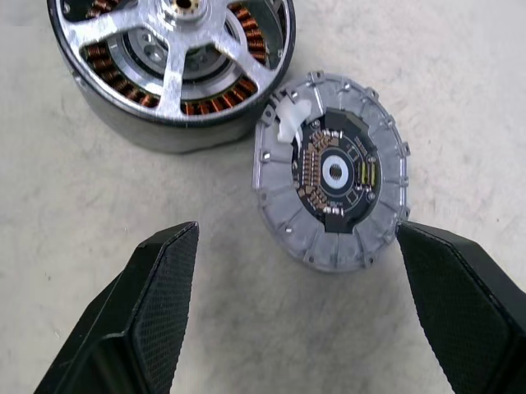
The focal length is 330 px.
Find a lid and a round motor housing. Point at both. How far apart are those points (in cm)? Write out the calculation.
Lid: pixel (333, 172), depth ≈ 14.8 cm
Round motor housing: pixel (139, 122), depth ≈ 11.4 cm
Offset across the image ≈ 7.7 cm
Depth offset = 14.8 - 11.4 = 3.4 cm
Total distance = √(offset across the image² + depth offset²) = √(7.7² + 3.4²) = 8.4 cm
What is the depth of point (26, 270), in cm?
11.7
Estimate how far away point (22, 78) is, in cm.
13.2
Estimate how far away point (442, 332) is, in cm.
7.7
